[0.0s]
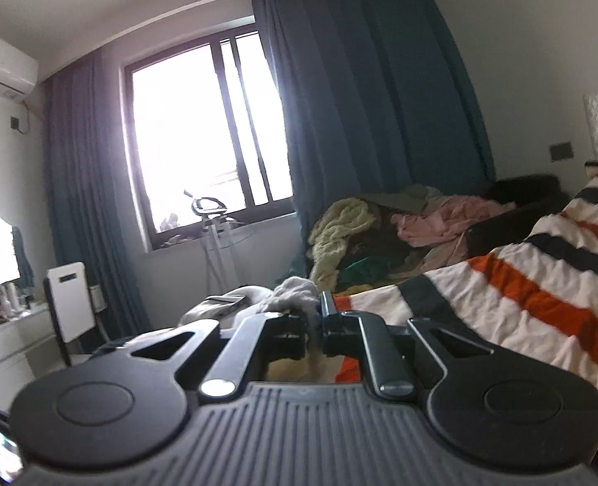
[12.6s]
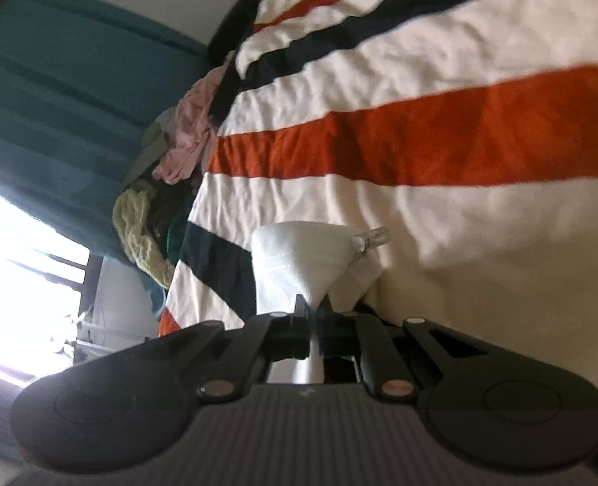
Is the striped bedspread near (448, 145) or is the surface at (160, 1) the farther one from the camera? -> the surface at (160, 1)
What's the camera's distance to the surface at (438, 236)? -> 0.20 m
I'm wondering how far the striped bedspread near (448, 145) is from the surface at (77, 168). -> 1.80 m
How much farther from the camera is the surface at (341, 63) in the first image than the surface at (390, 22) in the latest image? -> 1.47 m
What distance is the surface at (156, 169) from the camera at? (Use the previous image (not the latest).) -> 2.05 m
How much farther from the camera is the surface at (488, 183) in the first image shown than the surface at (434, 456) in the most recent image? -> 1.81 m
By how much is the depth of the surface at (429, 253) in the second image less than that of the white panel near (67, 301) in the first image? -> 1.00 m
